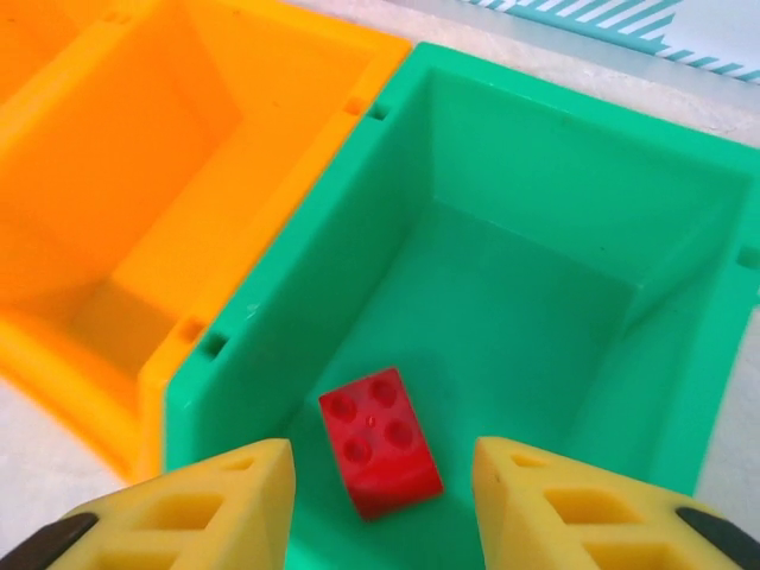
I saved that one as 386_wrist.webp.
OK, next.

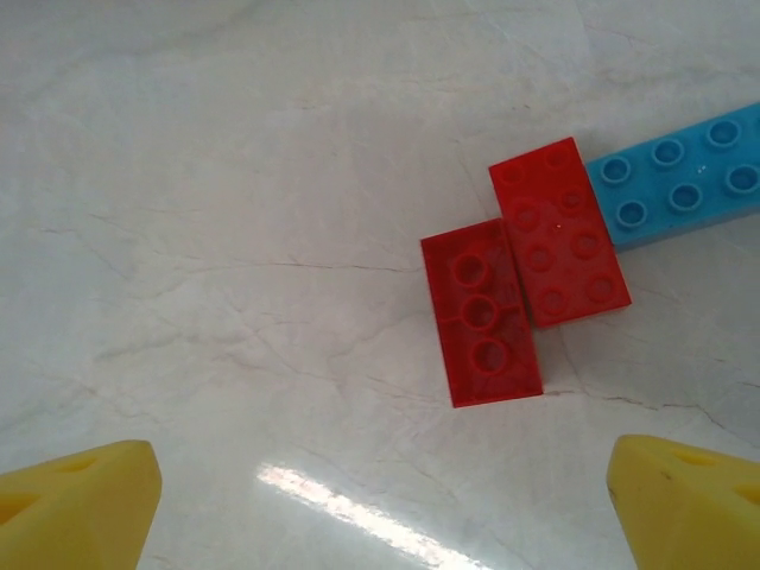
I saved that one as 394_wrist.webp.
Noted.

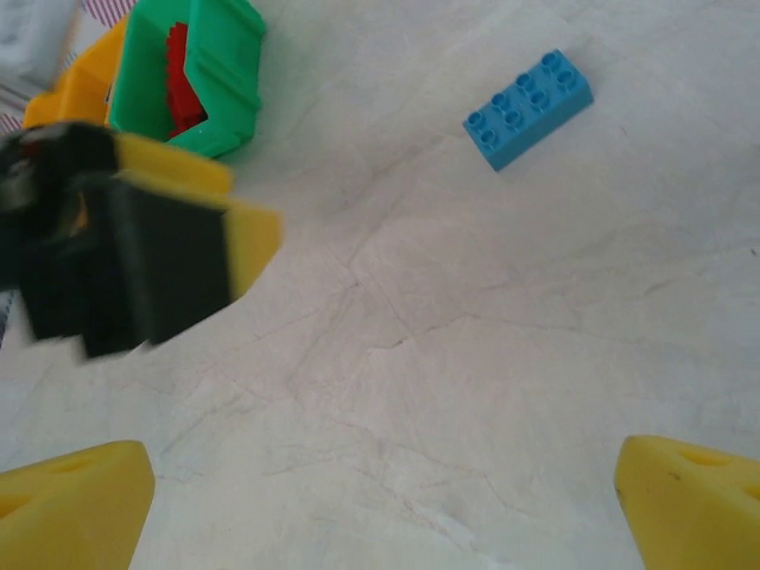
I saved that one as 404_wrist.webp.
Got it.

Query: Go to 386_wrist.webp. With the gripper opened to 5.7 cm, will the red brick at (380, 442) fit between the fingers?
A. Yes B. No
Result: A.
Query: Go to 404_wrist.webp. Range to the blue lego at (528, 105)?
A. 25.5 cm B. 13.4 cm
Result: A.
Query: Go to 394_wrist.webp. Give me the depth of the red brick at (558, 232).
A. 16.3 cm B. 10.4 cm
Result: A.
